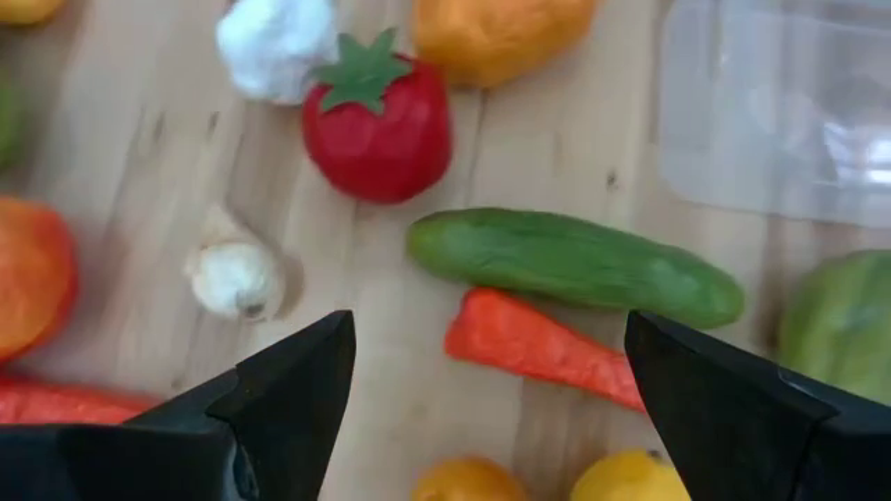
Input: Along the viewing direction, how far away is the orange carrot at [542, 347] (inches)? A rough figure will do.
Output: 8 inches
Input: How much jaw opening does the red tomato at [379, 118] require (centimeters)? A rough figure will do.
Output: 6 centimeters
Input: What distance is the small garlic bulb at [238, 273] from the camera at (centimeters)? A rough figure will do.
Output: 19 centimeters
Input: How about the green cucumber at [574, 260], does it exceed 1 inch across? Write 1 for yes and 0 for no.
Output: 1
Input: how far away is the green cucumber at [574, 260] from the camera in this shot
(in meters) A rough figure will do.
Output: 0.20 meters
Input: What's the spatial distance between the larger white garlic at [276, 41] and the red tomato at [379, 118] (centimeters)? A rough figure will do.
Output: 7 centimeters
